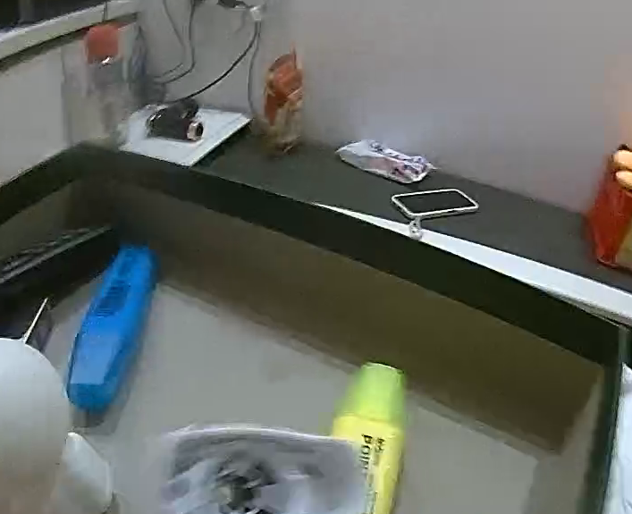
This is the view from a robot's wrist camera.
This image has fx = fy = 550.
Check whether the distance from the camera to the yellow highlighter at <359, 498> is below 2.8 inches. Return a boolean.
false

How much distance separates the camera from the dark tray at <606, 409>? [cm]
about 15.7 centimetres

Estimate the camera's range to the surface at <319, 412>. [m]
about 0.207 metres

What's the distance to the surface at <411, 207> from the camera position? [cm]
about 103.5 centimetres

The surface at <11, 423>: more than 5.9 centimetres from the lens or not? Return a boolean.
true

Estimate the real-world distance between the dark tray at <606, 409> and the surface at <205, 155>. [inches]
about 42.4 inches

